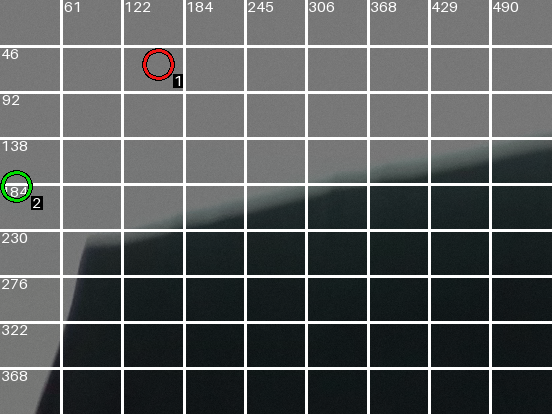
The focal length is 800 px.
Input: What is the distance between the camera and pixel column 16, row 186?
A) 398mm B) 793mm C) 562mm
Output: B
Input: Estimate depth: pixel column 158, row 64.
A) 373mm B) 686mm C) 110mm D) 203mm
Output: B
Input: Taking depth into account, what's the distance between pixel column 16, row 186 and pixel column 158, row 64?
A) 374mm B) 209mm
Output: B
